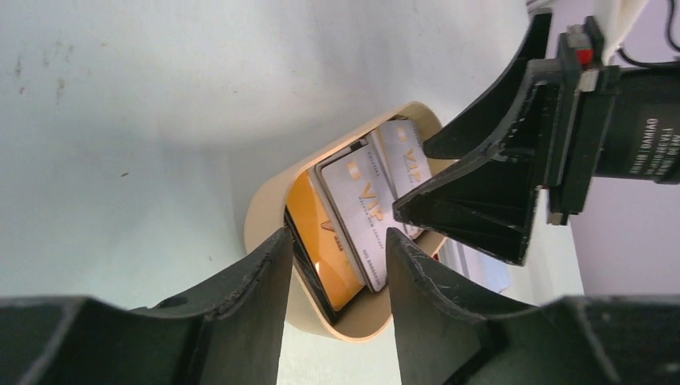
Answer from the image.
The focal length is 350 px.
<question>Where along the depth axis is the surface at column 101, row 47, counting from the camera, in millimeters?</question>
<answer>The range from the camera to the surface at column 101, row 47 is 158 millimeters.</answer>
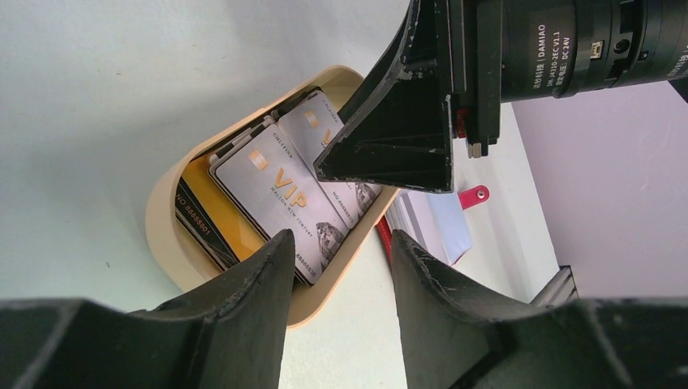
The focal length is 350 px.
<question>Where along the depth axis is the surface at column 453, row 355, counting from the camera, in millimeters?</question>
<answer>The range from the camera to the surface at column 453, row 355 is 65 millimeters.</answer>
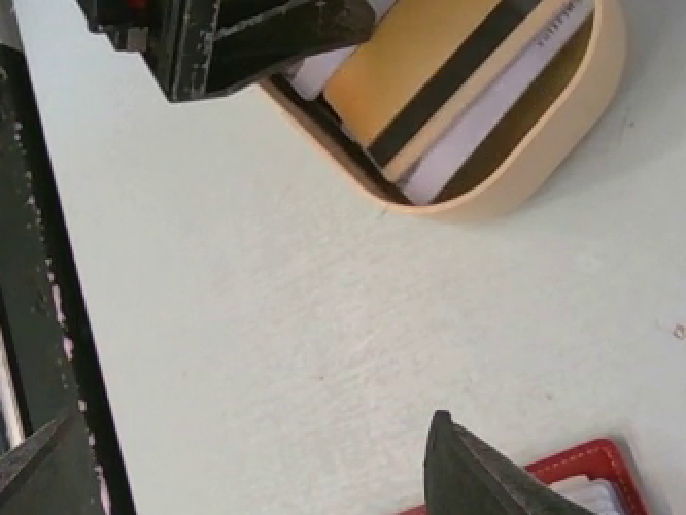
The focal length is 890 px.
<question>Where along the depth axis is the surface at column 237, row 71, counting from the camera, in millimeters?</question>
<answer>The range from the camera to the surface at column 237, row 71 is 294 millimeters.</answer>
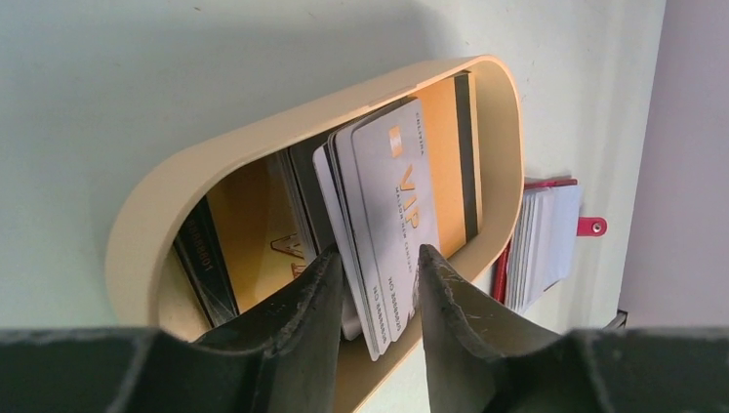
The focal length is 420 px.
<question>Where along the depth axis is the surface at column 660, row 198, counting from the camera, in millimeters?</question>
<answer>The range from the camera to the surface at column 660, row 198 is 694 millimeters.</answer>
